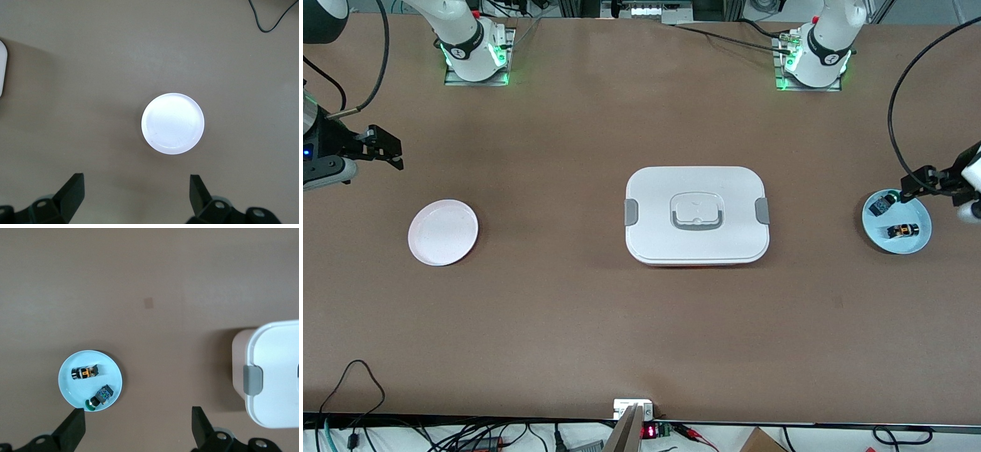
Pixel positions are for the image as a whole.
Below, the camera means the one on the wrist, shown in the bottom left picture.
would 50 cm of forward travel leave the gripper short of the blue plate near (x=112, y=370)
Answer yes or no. No.
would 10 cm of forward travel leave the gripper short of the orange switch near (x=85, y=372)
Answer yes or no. Yes.
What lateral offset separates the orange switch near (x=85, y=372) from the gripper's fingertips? I'd say 6.8 in left.
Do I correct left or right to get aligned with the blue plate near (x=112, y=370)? From what I can see, left.
